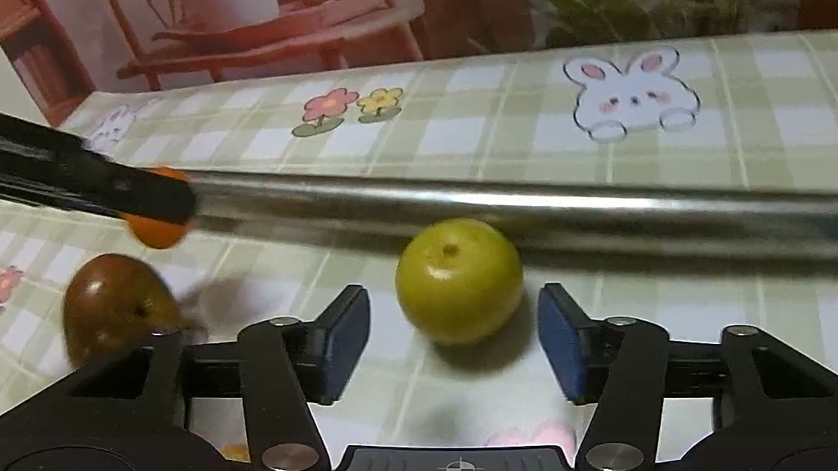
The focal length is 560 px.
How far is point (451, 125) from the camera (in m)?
0.324
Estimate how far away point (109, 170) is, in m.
0.179
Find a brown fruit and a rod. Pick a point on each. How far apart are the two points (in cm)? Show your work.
Brown fruit: at (116, 298), depth ≈ 20.5 cm
Rod: at (657, 222), depth ≈ 20.1 cm
Offset in the image plane ≈ 22.8 cm
Depth offset = 20.5 - 20.1 = 0.4 cm
Distance = √(offset in the image plane² + depth offset²) = √(22.8² + 0.4²) = 22.8 cm
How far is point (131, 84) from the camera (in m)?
0.704
